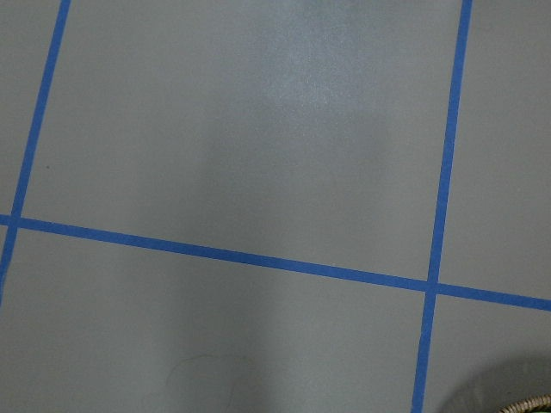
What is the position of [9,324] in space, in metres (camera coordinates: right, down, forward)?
(-0.250, 0.113, 0.371)

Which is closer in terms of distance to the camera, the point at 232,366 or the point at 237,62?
the point at 232,366

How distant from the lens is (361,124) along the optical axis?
387 millimetres

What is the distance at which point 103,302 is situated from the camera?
373mm

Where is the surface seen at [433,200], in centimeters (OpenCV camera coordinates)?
(15.1, -0.5, 37.9)

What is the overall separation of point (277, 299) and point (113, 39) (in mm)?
305

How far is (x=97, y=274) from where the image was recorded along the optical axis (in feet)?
1.23

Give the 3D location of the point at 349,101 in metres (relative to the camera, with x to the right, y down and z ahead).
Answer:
(0.072, -0.101, 0.389)

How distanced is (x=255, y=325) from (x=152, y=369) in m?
0.10

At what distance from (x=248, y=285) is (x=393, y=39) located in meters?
0.28

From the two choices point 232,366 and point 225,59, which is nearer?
point 232,366

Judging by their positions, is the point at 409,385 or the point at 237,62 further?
the point at 237,62

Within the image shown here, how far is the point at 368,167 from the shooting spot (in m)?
0.38

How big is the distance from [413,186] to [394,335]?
0.14 m

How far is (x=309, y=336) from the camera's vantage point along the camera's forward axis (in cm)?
36.8

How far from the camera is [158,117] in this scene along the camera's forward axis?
38.9 centimetres

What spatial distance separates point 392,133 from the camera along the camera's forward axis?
1.265 feet

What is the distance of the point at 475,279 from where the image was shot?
37.2cm

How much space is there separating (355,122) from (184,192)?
178mm

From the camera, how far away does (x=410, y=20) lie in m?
0.40

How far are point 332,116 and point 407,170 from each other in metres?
0.09
